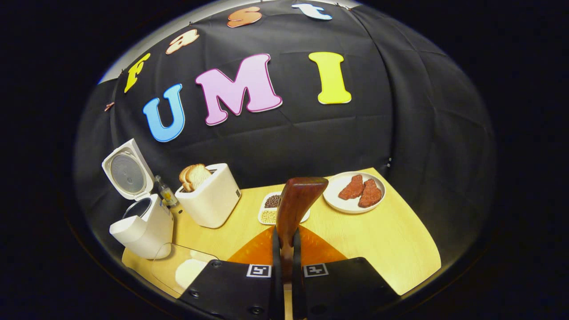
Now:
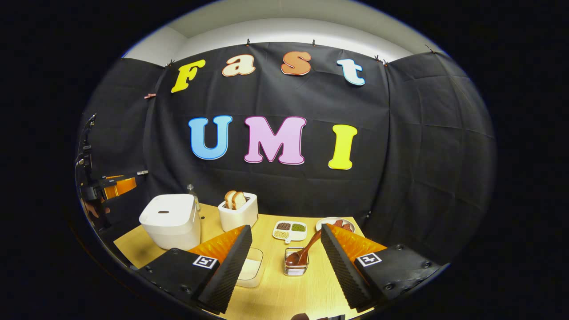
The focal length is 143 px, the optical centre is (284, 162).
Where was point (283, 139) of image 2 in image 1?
[246, 83]
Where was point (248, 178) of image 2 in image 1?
[219, 146]
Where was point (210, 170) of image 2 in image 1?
[178, 152]
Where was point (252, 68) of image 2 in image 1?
[196, 36]
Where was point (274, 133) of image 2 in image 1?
[233, 79]
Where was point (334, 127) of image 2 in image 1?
[311, 55]
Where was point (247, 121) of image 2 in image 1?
[198, 80]
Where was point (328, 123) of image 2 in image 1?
[301, 53]
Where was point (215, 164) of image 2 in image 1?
[180, 142]
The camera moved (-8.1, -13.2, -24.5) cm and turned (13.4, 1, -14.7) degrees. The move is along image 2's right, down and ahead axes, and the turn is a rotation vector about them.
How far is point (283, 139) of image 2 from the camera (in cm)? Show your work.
Same point in image 1: (246, 83)
Lens distortion: too large to triangulate
Estimated depth ≈ 82.5 cm
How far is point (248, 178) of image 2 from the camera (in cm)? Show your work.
Same point in image 1: (219, 146)
Lens distortion: too large to triangulate
Estimated depth ≈ 87.6 cm
